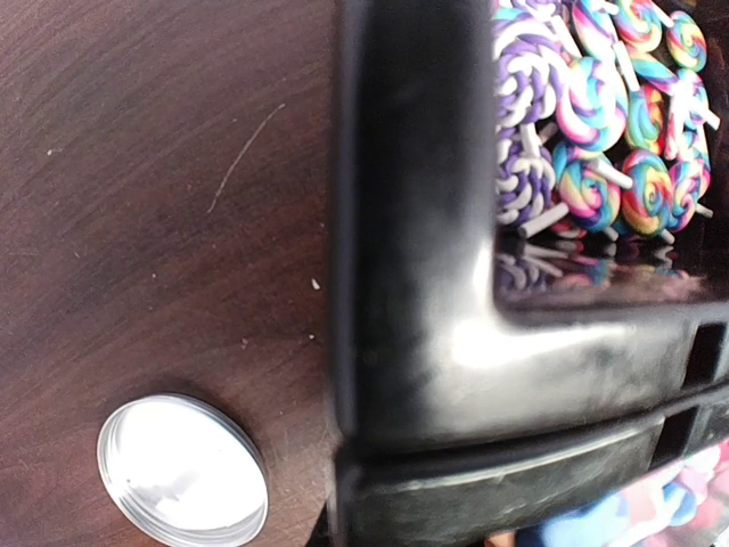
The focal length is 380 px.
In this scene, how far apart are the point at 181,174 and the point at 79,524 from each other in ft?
0.700

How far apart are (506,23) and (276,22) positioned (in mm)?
114

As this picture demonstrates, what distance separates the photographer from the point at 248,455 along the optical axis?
0.146 meters

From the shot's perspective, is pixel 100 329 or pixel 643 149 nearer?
pixel 643 149

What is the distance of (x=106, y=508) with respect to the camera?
153mm

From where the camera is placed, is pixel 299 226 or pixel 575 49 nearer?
pixel 575 49

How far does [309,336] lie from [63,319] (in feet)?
0.409

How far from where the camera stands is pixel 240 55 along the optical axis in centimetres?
14.3

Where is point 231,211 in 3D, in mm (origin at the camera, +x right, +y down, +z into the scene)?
(-59, -30, 149)

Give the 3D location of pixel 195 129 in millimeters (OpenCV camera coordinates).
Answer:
(-77, -67, 144)

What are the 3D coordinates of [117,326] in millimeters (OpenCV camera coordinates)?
(-116, 19, 147)

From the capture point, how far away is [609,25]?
8.6cm

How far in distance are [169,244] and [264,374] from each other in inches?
2.73

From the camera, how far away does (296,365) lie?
15.7cm

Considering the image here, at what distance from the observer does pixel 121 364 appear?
0.149m

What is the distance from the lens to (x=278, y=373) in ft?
0.513

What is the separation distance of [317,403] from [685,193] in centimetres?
16.6

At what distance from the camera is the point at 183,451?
0.509ft

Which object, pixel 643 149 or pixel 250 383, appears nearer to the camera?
pixel 643 149

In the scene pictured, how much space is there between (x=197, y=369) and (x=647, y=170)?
186 millimetres

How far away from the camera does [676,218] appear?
10.2 centimetres
